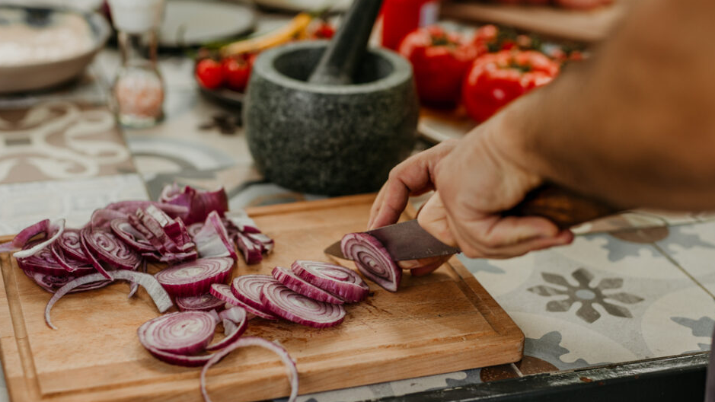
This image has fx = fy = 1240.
(1) Set the gripper width for the granite mortar bowl: how wide is it? Measure in inches.
Solution: 5.8
(2) What is the longest measurement of the red tomato seen at x=504, y=80? Measure in inches.
Solution: 3.6
(3) Find the real distance, not the image one, between the red tomato seen at x=504, y=80 and the granite mortar bowl seen at x=329, y=119. Measure in inches.
Solution: 8.1
